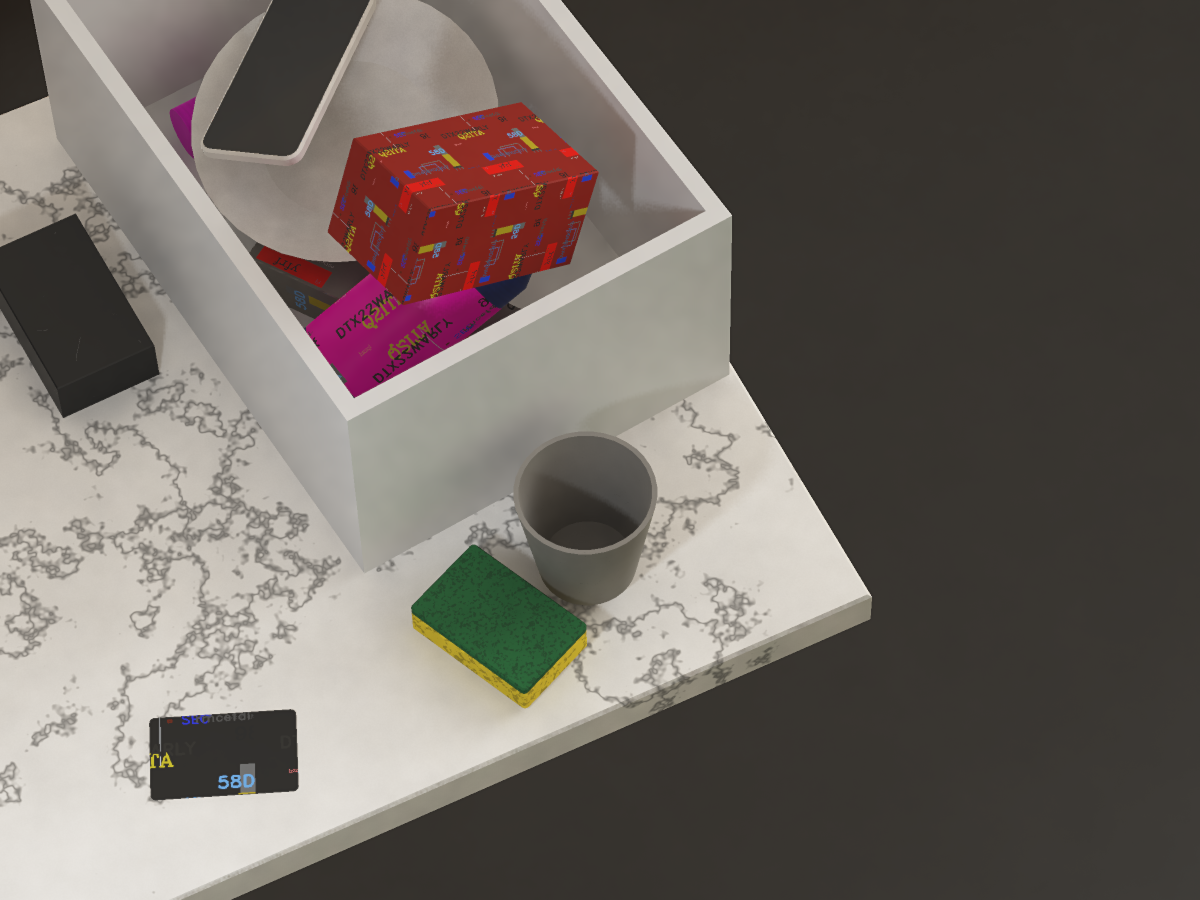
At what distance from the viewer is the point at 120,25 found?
9.406 feet

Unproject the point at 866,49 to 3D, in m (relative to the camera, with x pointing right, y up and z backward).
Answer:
(0.233, 0.350, -4.057)

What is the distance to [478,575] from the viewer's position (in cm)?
273.5

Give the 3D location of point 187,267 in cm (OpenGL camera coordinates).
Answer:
(-24.8, 11.0, -278.9)

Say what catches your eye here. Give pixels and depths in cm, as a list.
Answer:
- card (223, 754): 270.1 cm

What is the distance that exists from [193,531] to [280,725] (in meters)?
0.14

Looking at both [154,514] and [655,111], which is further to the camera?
[655,111]

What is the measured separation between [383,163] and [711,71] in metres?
1.43

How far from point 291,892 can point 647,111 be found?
3.559 ft

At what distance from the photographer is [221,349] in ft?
9.23

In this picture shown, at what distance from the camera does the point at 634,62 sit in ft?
13.30

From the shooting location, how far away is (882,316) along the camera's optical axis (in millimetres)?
3909

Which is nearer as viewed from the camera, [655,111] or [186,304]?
[186,304]

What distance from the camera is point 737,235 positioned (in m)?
3.95

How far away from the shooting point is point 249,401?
2815 mm

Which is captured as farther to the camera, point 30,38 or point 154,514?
point 30,38

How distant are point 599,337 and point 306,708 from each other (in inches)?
10.90

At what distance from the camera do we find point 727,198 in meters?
3.98
